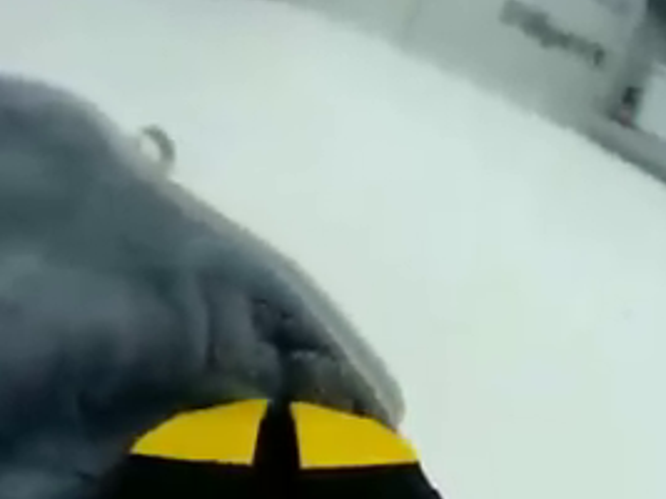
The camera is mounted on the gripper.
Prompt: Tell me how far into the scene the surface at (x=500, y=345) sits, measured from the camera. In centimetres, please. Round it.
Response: The camera is 21 centimetres from the surface at (x=500, y=345).

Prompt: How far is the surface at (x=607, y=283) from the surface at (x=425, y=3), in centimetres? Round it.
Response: It comes to 240 centimetres.

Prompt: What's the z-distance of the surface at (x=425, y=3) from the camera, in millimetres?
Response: The camera is 2365 millimetres from the surface at (x=425, y=3).

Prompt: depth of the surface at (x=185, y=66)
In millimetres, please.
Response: About 376 millimetres.

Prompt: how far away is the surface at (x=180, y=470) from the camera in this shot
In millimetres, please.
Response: Somewhere near 79 millimetres.

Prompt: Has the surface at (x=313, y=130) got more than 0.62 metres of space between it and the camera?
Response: no

